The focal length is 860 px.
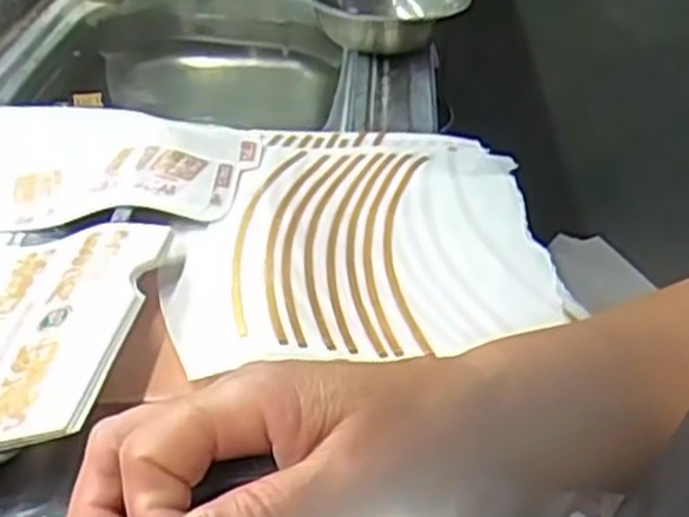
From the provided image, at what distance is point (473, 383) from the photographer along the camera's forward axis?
27.8 centimetres

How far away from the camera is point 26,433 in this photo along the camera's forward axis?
393mm

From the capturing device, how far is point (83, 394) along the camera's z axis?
0.403m

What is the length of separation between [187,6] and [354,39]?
1.048ft

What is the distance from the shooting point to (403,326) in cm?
48.4

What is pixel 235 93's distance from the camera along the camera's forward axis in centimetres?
95.8

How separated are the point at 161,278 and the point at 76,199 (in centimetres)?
12.0

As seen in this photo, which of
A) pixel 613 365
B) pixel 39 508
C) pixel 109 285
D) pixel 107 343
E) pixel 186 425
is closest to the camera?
pixel 186 425

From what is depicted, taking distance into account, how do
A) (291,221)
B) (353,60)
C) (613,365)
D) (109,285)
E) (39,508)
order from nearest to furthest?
1. (613,365)
2. (39,508)
3. (109,285)
4. (291,221)
5. (353,60)

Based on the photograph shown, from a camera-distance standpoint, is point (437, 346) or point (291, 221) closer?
point (437, 346)

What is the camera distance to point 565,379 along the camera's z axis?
304 millimetres

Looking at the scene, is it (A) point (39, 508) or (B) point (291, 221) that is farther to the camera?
(B) point (291, 221)

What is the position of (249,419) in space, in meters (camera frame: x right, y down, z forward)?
(-0.028, 0.047, 0.252)

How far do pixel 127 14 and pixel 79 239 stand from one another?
57.3 centimetres

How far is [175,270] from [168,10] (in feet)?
2.006

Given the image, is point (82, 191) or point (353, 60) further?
point (353, 60)

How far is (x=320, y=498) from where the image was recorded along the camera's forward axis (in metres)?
0.238

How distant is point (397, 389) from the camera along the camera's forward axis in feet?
0.854

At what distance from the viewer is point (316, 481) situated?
0.239 meters

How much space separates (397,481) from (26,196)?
466 millimetres

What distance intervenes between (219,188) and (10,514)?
0.272m

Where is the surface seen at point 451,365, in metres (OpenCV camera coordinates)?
(0.036, 0.036, 0.284)

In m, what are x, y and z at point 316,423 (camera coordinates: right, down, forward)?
(-0.008, 0.048, 0.251)
